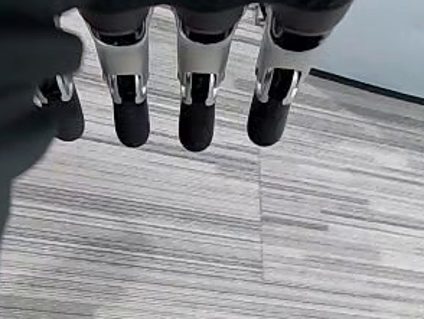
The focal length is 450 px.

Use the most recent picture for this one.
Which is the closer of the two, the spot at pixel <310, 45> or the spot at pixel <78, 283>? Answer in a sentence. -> The spot at pixel <310, 45> is in front.
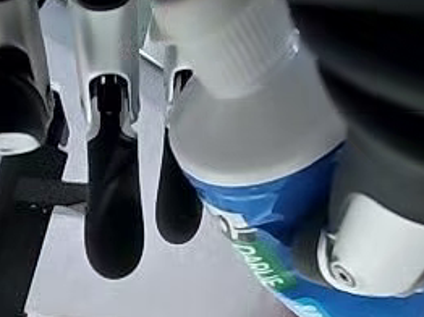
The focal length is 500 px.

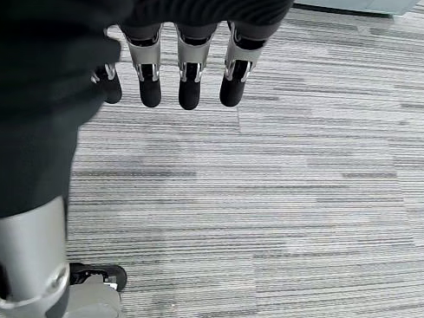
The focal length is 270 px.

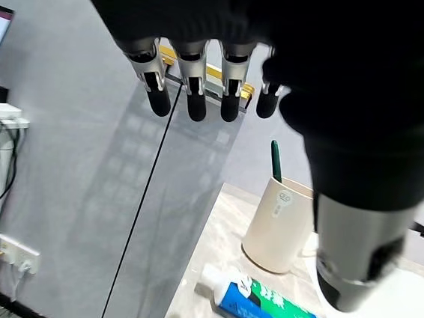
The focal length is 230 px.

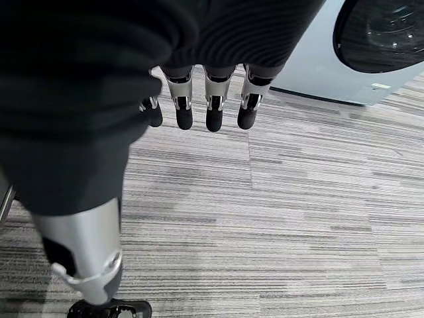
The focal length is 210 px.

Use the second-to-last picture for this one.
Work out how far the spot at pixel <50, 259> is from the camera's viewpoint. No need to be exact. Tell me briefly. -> 76 cm from the camera.
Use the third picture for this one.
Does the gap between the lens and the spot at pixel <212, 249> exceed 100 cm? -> no
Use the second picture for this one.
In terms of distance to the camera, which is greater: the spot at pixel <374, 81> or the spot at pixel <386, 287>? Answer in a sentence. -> It would be the spot at pixel <386, 287>.
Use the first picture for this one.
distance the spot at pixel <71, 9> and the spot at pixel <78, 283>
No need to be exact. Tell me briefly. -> Straight line: 59 cm.
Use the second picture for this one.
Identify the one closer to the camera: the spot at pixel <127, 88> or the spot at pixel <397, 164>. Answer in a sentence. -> The spot at pixel <397, 164> is closer to the camera.
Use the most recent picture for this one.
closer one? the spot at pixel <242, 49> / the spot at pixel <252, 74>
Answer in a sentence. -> That's the spot at pixel <242, 49>.
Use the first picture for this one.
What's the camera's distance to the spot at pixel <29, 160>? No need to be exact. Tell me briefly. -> About 7 cm from the camera.
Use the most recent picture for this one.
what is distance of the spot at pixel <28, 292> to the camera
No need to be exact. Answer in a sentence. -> The camera is 49 cm from the spot at pixel <28, 292>.
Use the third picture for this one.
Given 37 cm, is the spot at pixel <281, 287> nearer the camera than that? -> no
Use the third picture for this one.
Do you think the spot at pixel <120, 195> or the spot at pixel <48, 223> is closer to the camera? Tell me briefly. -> the spot at pixel <48, 223>
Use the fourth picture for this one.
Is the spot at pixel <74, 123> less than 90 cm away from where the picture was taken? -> yes
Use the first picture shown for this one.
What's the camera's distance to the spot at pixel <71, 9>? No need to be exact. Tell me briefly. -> Depth: 6 cm.
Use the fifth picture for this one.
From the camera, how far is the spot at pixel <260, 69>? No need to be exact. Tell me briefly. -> 9 cm.
